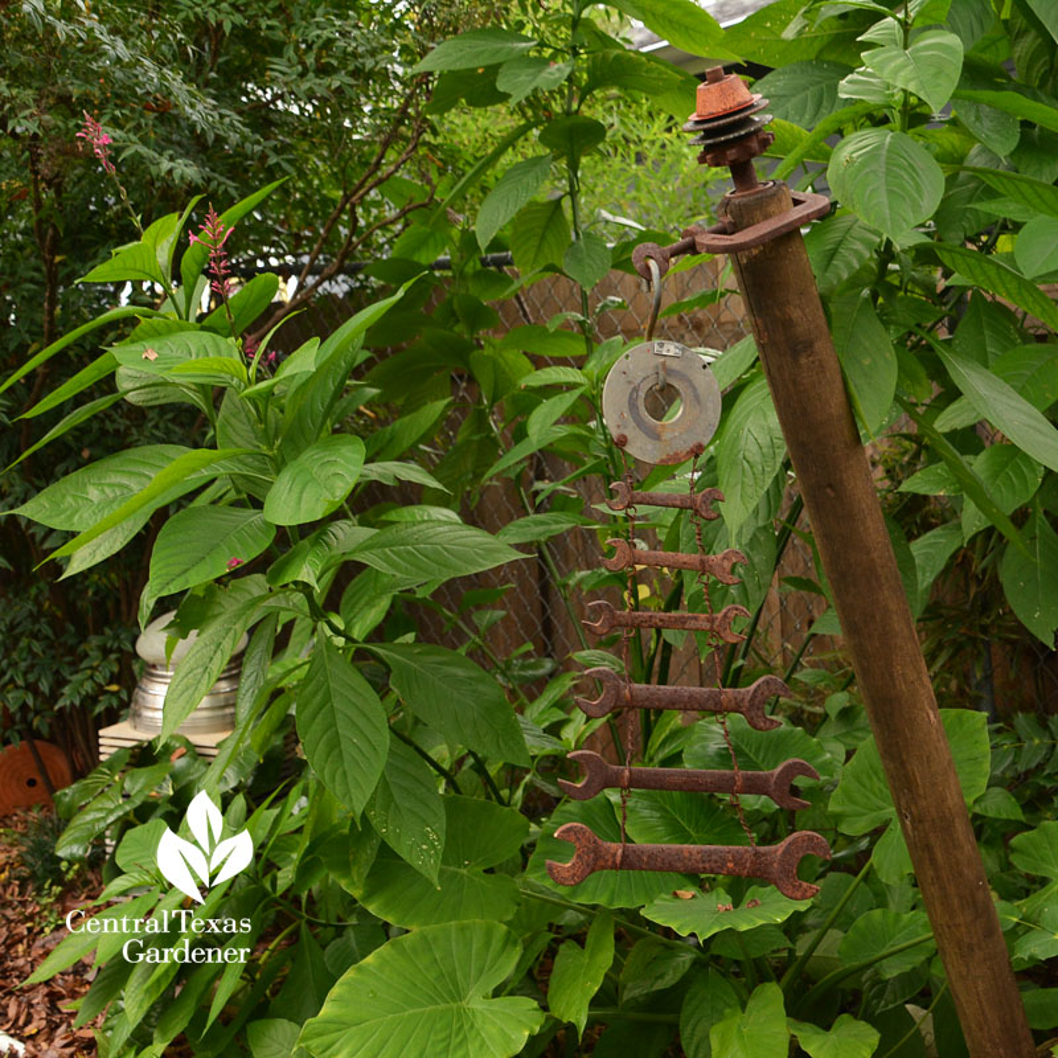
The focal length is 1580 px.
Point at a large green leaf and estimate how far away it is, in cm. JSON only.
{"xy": [341, 726], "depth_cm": 159.6}
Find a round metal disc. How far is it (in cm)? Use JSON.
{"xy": [636, 410], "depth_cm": 134.3}
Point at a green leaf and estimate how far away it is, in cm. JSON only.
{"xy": [158, 488], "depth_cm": 148.5}
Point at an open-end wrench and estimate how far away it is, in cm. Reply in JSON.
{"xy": [693, 860], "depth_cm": 140.7}
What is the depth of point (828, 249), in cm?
150.2
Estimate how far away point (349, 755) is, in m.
1.58
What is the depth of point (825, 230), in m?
1.52
